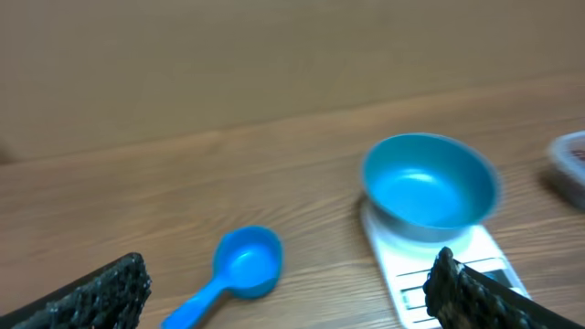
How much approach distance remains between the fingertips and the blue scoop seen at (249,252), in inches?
About 10.2 inches.
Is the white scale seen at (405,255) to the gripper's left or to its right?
Right for the white scale seen at (405,255).
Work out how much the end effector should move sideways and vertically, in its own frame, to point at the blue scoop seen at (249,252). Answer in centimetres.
To line the gripper up with the blue scoop seen at (249,252) in its own frame, it should move 6.4 centimetres to the left and 23.1 centimetres down.
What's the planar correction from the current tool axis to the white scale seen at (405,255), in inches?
The gripper should go 5.8 inches to the right and 8.2 inches down.
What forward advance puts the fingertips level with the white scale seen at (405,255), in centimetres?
Approximately 22.9 centimetres.
